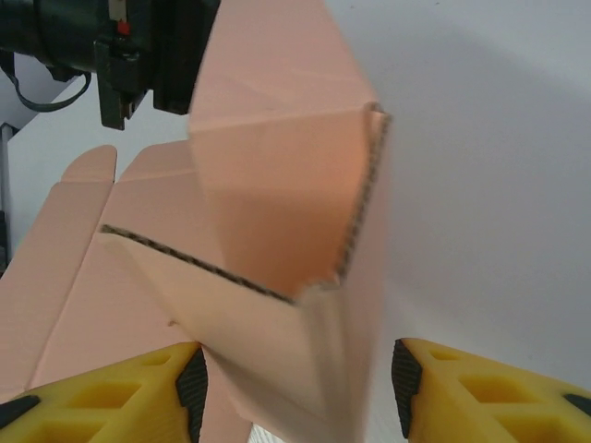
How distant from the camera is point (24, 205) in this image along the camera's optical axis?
0.453 m

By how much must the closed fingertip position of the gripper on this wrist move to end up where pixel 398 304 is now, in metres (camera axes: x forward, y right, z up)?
(0.124, 0.060, -0.015)

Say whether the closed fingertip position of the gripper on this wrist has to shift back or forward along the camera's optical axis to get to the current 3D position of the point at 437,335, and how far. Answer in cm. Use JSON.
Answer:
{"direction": "forward", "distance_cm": 10.8}

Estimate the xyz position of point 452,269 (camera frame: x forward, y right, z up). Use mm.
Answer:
(213, 92, -29)

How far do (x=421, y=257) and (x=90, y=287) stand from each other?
199 millimetres

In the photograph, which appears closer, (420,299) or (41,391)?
(41,391)

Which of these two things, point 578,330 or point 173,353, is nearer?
point 173,353

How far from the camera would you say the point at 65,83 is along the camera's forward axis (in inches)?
21.92

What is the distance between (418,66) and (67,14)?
0.243 m

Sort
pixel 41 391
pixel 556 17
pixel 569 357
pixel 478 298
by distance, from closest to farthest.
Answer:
pixel 41 391 → pixel 569 357 → pixel 478 298 → pixel 556 17

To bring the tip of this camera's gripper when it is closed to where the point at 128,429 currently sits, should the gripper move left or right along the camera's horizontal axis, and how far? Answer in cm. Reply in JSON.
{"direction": "left", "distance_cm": 2.7}

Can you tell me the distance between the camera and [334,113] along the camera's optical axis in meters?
0.073

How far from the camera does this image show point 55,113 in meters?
0.527

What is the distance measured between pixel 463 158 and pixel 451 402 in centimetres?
21.1

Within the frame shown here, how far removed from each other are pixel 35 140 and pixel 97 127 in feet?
0.451

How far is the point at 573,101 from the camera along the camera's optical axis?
0.225 m

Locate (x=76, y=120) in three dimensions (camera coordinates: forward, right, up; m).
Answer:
(0.491, -0.304, 0.138)

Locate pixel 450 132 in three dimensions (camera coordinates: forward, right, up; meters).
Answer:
(0.252, 0.107, 0.062)

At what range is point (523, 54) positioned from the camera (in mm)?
254

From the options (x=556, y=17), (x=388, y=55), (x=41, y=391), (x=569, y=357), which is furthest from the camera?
(x=388, y=55)

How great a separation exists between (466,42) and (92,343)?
0.330 metres

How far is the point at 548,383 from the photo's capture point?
67 millimetres

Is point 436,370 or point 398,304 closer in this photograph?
point 436,370

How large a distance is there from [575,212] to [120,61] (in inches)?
9.33

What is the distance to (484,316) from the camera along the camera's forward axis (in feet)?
0.643

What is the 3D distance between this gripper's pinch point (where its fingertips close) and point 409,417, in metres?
0.029

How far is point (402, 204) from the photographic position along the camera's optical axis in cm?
24.5
